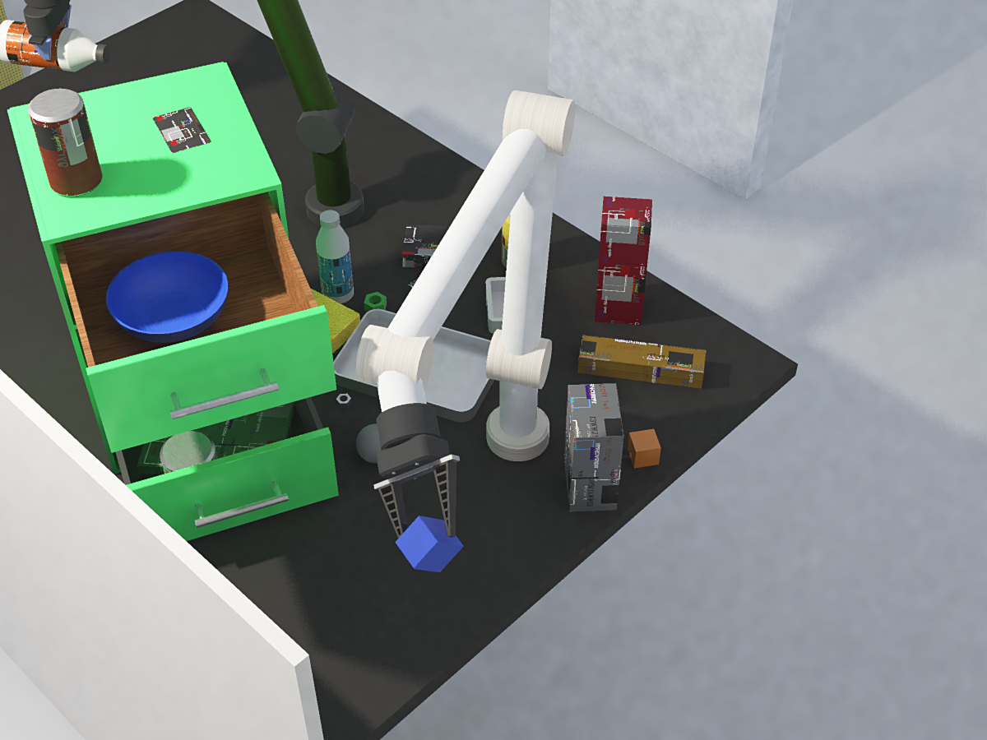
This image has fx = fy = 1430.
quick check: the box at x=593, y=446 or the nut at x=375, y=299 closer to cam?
Pretty sure it's the box.
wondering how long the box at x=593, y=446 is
close to 18 centimeters
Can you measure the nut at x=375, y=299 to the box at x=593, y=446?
It comes to 55 centimeters.
